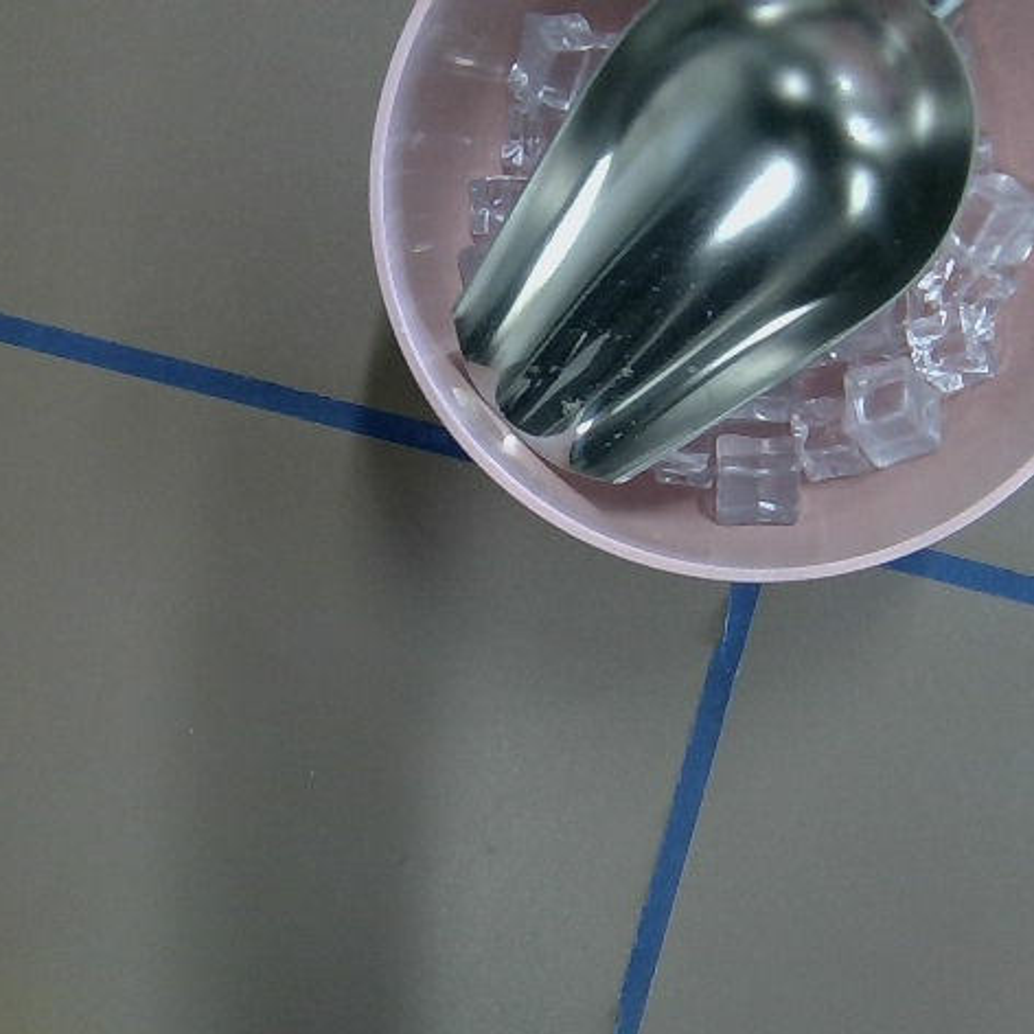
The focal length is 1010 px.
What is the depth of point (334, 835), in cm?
37.0
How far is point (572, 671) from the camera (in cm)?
36.2
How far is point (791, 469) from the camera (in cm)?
31.0
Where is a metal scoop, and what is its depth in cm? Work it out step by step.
Position in the image: (752, 176)
Edges: (604, 68), (825, 349)
Size in pixels = sqrt((825 - 604)^2 + (349 - 68)^2) = 357 px
Real size ≈ 9.5 cm
Depth = focal length * real size / size in pixels = 1010 * 9.5 / 357 = 26.9 cm
